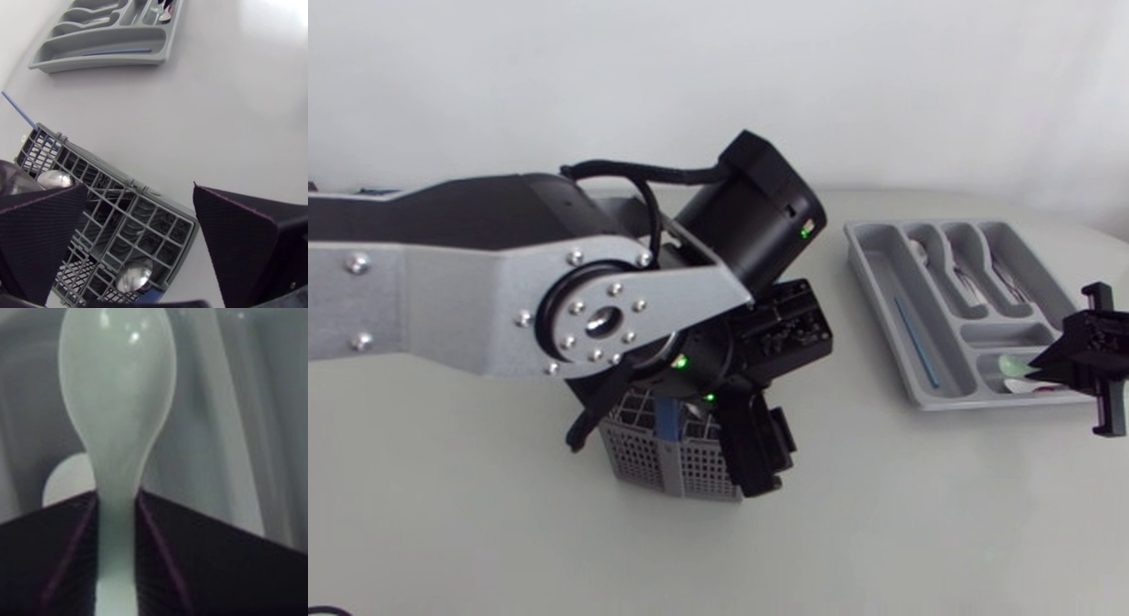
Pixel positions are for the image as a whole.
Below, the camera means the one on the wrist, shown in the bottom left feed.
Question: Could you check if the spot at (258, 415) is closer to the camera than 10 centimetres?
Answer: No

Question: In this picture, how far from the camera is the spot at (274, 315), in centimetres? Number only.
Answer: 16.0

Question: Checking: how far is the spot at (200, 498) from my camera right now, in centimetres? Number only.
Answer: 14.3

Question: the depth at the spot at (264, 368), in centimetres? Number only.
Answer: 17.0

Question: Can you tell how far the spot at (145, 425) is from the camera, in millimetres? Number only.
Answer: 104

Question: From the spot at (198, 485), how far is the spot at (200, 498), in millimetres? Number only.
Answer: 4

